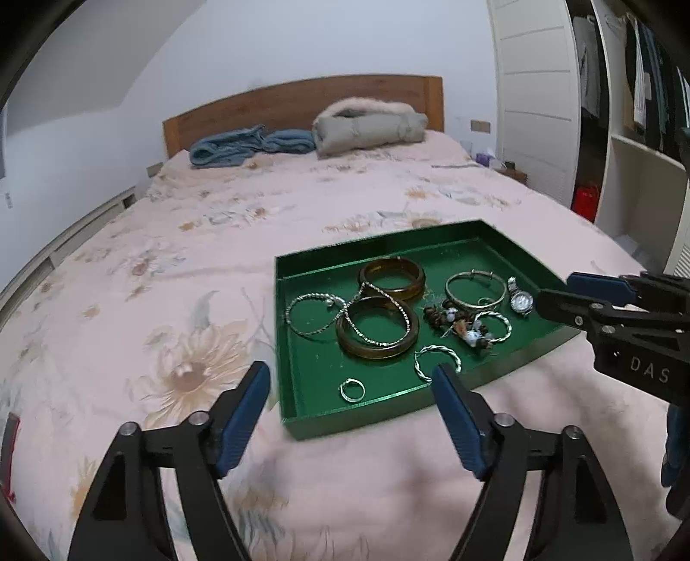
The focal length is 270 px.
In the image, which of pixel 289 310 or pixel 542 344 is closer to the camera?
pixel 542 344

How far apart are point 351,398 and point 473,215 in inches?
16.66

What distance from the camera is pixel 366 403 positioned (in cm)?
15.4

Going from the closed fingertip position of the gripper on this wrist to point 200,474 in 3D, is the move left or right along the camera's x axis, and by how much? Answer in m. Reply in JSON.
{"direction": "left", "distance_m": 0.039}

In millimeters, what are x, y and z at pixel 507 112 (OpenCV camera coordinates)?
(1070, -1235, 1266)

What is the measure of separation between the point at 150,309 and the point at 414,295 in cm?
34.9

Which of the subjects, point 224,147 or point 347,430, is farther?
point 224,147

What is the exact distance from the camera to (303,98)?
1.25 metres

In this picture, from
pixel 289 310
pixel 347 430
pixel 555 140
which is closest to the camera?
pixel 347 430

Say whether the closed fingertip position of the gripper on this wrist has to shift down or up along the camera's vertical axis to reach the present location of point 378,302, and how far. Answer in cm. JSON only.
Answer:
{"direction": "up", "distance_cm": 2.6}

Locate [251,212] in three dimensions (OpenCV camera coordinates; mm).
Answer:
(-226, -184, 556)

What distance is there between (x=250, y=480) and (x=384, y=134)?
4.053 feet

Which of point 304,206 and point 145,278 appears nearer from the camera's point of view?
point 145,278

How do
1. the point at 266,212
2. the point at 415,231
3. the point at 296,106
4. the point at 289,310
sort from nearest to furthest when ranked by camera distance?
the point at 289,310, the point at 415,231, the point at 266,212, the point at 296,106

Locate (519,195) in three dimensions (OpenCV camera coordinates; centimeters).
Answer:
(46.0, -26.8, 58.4)

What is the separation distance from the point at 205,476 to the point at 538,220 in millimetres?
611

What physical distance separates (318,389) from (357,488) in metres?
0.09

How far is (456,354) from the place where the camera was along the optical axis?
21.0cm

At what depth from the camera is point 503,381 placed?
0.592 feet

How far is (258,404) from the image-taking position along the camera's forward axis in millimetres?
96

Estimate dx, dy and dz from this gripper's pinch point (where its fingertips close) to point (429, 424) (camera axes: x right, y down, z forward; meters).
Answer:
(0.055, 0.056, 0.032)

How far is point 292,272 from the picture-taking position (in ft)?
1.07

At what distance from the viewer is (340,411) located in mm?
151

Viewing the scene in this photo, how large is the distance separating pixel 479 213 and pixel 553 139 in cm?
121.4

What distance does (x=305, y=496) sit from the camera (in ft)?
0.42

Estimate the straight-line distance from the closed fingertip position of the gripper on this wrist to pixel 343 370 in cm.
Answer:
8.9

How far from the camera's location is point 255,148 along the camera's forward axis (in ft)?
3.71
